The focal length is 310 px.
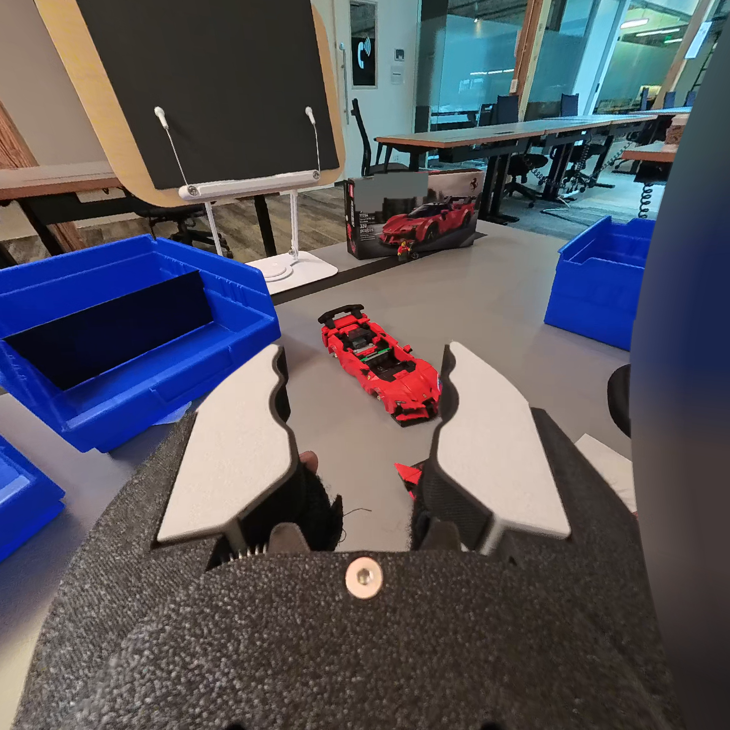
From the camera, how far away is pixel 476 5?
415.1 centimetres

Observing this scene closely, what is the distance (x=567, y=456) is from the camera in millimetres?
75

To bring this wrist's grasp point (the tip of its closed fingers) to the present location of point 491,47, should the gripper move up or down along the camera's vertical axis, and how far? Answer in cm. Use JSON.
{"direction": "up", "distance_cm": 470.7}

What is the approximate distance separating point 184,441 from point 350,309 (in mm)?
330

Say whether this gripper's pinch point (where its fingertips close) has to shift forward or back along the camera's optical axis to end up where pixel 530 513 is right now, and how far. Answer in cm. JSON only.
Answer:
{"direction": "back", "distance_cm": 8.2}

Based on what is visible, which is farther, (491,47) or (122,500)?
(491,47)

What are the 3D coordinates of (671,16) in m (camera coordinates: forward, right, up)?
(4.454, 4.459, 5.073)

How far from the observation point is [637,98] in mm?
4765

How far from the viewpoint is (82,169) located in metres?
1.423

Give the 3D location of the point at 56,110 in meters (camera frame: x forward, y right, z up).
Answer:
(3.118, -3.141, 2.595)

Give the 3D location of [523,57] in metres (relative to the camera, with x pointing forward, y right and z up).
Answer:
(3.475, 1.801, 3.488)

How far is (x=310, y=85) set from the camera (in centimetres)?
46.8

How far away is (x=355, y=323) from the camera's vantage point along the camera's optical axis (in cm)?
39.4

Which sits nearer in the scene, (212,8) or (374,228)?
(212,8)

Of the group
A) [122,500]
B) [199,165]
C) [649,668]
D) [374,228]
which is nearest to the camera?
[649,668]

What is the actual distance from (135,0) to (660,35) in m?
7.710

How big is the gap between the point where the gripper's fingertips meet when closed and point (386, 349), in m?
0.225

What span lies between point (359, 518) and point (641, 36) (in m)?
7.966

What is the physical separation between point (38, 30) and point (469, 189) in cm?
483.0

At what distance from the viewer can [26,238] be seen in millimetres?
3217

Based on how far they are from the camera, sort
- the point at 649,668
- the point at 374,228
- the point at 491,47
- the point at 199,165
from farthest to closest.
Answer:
the point at 491,47 → the point at 374,228 → the point at 199,165 → the point at 649,668

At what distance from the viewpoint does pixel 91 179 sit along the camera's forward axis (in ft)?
3.890

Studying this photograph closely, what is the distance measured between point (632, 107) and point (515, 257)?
6.815 m

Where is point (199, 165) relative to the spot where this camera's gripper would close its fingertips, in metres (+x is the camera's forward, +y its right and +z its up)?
(0.274, -0.226, 0.264)

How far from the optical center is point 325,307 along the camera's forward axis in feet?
1.596

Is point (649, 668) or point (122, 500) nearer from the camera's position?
point (649, 668)

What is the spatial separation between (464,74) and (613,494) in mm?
6467
